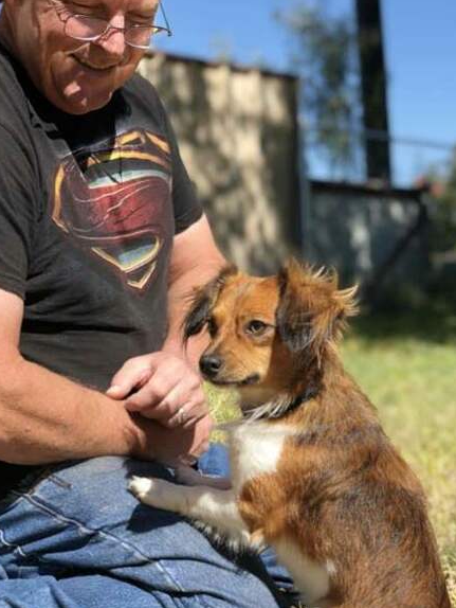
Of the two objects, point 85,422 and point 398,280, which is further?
point 398,280

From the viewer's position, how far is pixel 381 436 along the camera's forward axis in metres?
3.00

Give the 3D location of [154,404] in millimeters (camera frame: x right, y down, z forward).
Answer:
(-215, 294, 2985)

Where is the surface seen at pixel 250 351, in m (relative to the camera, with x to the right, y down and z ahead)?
(0.07, 0.14, 3.04)

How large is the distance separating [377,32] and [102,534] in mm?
16267

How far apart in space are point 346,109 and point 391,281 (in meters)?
4.62

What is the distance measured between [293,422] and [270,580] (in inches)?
25.7

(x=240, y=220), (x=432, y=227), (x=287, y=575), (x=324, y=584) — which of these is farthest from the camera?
(x=432, y=227)

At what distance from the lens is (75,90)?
120 inches

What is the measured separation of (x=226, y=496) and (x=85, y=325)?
0.67 m

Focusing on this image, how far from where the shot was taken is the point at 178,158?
3.79 m

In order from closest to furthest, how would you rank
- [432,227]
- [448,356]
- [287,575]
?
1. [287,575]
2. [448,356]
3. [432,227]

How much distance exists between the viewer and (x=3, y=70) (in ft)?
9.82

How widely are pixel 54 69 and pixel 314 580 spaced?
65.3 inches

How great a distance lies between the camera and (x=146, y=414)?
10.0 ft

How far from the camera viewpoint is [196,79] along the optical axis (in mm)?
13704

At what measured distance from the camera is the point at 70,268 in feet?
9.81

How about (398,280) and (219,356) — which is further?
(398,280)

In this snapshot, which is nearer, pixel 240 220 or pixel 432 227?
pixel 240 220

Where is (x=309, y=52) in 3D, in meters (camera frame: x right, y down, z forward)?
(1.70, -5.24, 21.27)

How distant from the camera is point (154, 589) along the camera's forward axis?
2.93 m

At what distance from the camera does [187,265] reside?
378 centimetres

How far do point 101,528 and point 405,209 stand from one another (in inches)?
563
